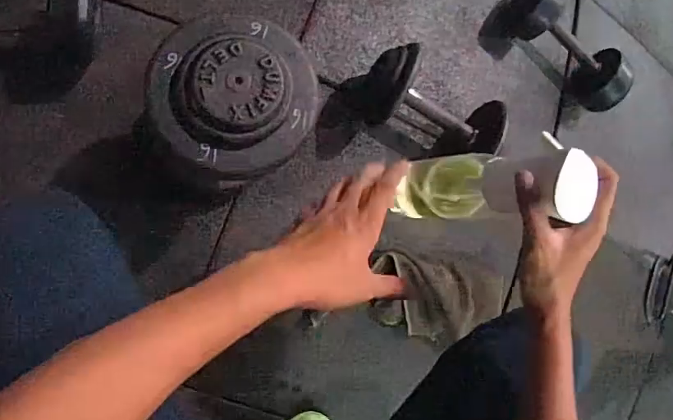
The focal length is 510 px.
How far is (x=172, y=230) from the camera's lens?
66.3cm

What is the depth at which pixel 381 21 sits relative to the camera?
31.49 inches

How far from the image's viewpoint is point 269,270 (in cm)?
36.7

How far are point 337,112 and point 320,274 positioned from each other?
44.3cm

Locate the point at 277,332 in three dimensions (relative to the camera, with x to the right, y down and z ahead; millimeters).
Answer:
(-88, 187, 757)

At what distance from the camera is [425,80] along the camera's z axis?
0.825 m

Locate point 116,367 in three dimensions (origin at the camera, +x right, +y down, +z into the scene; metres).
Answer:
(-0.145, 0.104, 0.304)

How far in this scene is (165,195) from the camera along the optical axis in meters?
0.652

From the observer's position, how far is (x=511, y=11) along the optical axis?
859 millimetres

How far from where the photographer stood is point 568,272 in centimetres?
40.1

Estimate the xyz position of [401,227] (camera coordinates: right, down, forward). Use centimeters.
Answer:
(11.5, 3.0, 88.8)

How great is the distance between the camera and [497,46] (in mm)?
879

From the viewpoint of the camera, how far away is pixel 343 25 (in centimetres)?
78.0
